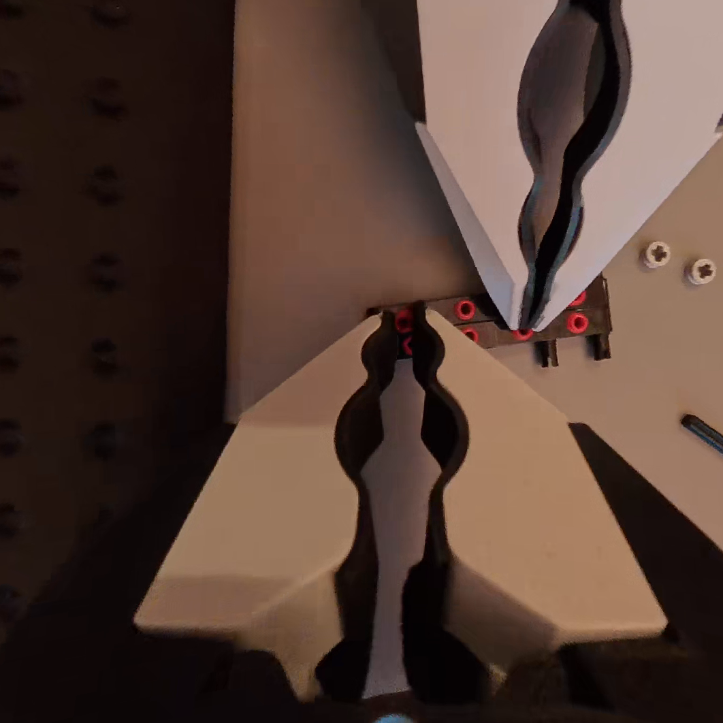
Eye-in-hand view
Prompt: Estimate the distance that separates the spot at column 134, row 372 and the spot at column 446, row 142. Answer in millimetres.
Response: 96

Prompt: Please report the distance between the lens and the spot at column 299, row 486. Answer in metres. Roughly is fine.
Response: 0.08

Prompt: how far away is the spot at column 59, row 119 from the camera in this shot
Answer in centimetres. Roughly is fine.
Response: 14

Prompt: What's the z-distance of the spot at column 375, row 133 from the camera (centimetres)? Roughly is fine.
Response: 16

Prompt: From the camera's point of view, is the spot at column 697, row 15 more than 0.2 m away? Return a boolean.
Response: False

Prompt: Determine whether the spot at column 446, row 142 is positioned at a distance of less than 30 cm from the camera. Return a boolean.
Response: True

